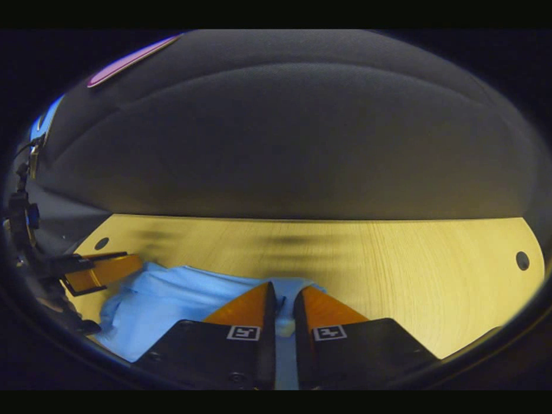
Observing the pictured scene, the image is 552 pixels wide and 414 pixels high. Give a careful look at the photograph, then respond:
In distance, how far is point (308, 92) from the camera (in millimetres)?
143

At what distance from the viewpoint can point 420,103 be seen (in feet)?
0.387

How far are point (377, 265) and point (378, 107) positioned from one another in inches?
8.29

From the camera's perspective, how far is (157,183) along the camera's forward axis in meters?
0.289

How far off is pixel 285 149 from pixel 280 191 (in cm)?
8.1

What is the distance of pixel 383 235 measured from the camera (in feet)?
0.829

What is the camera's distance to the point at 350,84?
0.127 meters

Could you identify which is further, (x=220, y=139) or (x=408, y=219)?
(x=408, y=219)

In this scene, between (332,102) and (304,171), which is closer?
(332,102)

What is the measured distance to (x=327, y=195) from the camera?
255 mm

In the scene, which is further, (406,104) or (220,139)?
(220,139)

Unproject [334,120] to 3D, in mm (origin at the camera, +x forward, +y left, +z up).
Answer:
(161, -57, 97)

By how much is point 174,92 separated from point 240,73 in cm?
8.0

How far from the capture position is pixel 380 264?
0.208m

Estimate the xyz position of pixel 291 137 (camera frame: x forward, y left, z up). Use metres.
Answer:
(0.184, -0.016, 0.083)

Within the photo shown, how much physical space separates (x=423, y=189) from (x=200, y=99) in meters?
0.308

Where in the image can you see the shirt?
[164,298]

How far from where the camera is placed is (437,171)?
0.174m
